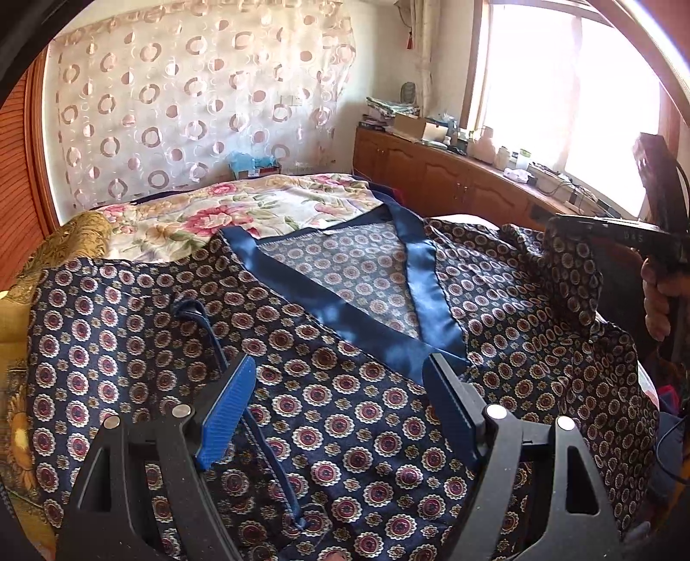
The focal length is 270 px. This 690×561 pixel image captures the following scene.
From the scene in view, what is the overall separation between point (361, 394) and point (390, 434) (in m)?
0.03

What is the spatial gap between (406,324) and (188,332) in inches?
6.59

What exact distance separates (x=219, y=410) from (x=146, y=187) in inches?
77.93

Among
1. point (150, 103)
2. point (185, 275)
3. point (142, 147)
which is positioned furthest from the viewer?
point (142, 147)

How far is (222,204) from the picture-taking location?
956mm

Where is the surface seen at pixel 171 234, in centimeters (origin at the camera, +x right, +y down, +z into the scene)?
(-55.9, -18.7, 75.2)

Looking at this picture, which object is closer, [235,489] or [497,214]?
[235,489]

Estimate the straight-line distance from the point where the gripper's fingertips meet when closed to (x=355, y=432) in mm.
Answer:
47

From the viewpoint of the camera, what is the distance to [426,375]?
0.10 m

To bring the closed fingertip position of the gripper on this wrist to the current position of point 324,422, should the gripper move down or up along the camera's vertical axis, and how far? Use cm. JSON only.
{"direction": "down", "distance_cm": 4.0}

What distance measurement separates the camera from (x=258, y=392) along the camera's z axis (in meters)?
0.15

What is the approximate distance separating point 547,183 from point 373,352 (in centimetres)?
157.3

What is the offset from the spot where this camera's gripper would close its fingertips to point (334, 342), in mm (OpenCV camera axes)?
(-3, 1, 52)

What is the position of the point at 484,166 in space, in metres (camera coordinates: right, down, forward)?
(0.796, -0.677, 1.182)

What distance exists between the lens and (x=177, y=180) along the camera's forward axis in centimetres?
148.0

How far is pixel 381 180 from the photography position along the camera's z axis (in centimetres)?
183.0

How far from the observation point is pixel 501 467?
1.75 inches

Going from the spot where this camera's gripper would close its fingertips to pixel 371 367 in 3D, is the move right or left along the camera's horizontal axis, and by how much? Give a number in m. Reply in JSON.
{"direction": "right", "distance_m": 0.022}

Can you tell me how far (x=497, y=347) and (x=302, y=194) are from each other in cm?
105.2

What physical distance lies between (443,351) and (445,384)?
0.347 feet

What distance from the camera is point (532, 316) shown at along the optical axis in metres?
0.22

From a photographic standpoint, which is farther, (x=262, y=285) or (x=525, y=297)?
(x=525, y=297)

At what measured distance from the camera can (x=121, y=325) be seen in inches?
5.92

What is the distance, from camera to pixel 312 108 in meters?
1.60

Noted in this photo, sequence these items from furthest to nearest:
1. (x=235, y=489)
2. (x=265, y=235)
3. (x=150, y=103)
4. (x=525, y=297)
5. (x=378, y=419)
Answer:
(x=150, y=103) > (x=265, y=235) > (x=525, y=297) > (x=378, y=419) > (x=235, y=489)

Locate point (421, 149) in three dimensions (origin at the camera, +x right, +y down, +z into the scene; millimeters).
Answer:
(511, -869, 1424)

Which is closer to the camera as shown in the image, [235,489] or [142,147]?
[235,489]
